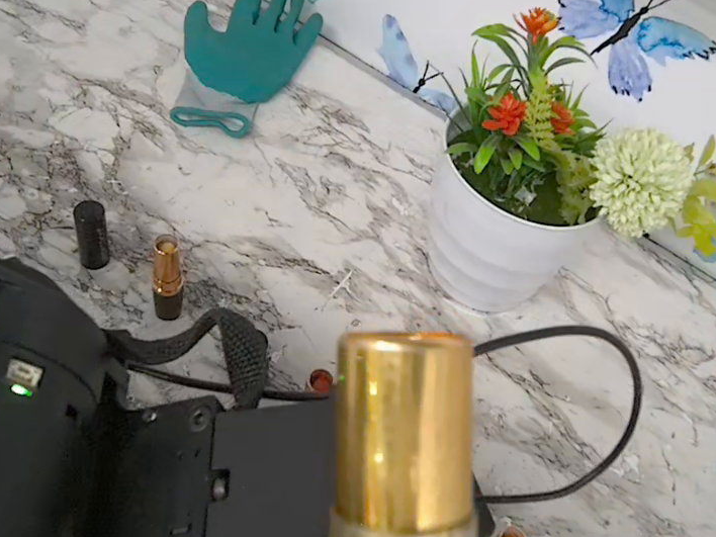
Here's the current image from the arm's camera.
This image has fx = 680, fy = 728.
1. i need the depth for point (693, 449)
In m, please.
~0.494 m
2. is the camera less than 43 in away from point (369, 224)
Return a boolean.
true
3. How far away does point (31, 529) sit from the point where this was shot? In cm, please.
~14.1 cm
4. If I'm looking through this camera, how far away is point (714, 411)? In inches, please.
~20.5 in
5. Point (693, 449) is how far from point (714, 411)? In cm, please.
~4.6 cm
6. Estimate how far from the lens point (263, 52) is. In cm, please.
~65.8 cm
